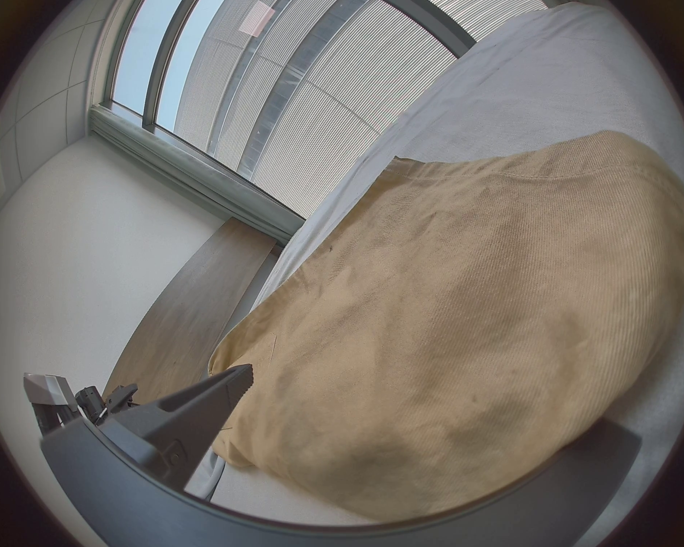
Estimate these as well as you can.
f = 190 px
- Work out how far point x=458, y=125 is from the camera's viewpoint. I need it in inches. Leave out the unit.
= 6
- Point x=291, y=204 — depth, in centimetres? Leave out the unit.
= 121
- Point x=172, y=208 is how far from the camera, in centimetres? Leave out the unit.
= 101
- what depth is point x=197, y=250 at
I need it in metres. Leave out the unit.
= 1.00
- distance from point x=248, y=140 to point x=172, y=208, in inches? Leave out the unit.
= 29
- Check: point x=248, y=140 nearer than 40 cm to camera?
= no
